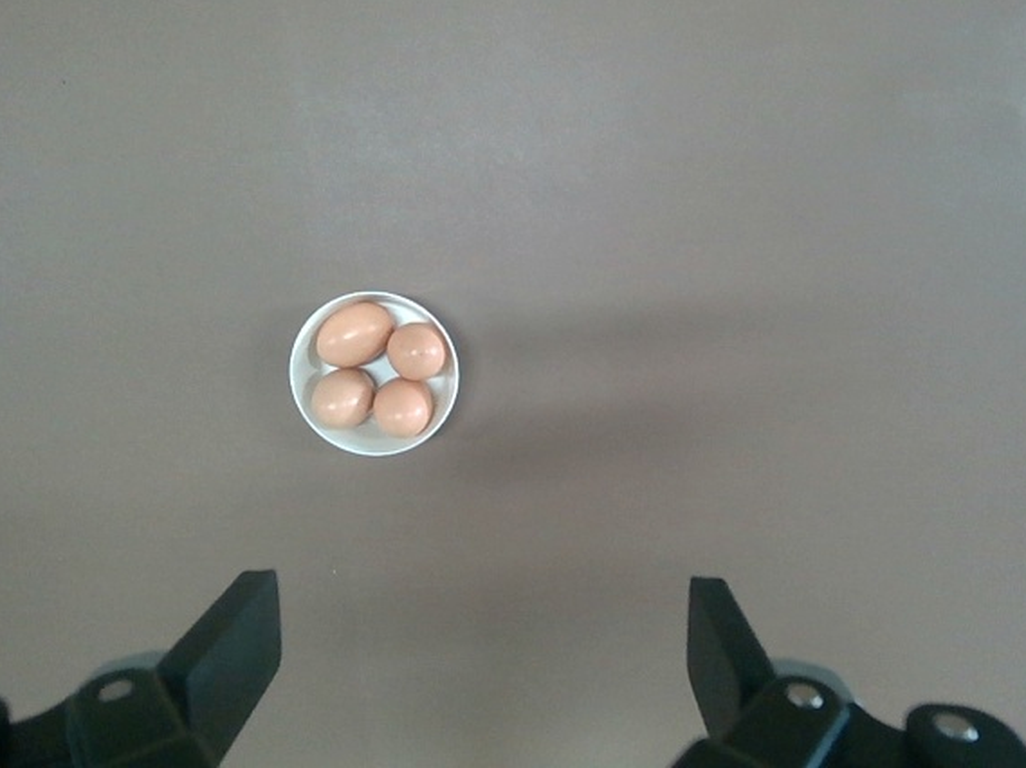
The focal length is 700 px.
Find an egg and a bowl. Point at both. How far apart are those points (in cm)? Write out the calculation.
Egg: pixel (354, 336), depth ≈ 49.7 cm
Bowl: pixel (365, 438), depth ≈ 50.9 cm
Gap across the image ≈ 7.5 cm
Depth gap = 50.9 - 49.7 = 1.2 cm
Distance = √(gap across the image² + depth gap²) = √(7.5² + 1.2²) = 7.6 cm
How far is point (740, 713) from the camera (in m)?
0.109
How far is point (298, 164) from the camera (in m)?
0.512
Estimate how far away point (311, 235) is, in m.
0.521
